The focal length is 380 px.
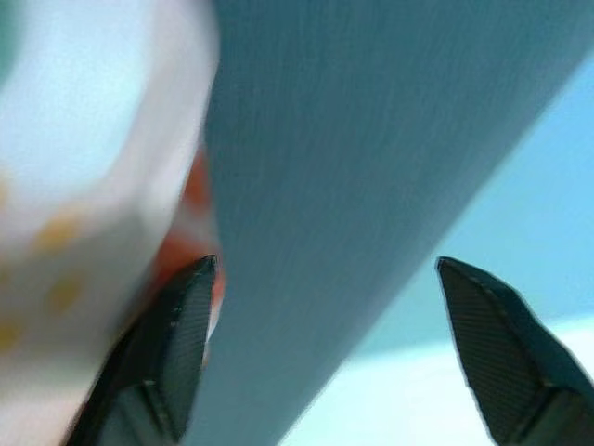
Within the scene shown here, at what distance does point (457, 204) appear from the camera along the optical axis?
0.247m

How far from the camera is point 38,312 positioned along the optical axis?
73 mm

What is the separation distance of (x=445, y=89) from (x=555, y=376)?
17.0 cm

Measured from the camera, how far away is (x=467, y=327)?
0.095m

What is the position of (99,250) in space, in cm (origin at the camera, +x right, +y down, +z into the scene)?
(-4.1, 0.7, 7.8)

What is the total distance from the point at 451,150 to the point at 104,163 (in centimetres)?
19.7

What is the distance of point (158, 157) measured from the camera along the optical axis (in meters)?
0.085

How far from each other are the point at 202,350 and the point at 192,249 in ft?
0.089

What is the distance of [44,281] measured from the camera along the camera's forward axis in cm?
7.2

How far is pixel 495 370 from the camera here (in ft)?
0.270

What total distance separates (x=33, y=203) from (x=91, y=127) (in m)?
0.018

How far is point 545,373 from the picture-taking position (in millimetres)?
69

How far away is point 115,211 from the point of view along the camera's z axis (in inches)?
3.11

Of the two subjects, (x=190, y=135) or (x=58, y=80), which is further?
(x=190, y=135)

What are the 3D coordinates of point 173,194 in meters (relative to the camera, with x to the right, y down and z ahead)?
(-0.032, -0.006, 0.095)

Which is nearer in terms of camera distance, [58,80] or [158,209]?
[58,80]

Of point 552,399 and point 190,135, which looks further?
point 190,135

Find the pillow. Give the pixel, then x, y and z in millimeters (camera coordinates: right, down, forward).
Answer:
[84,186], at (-45, -7, 79)
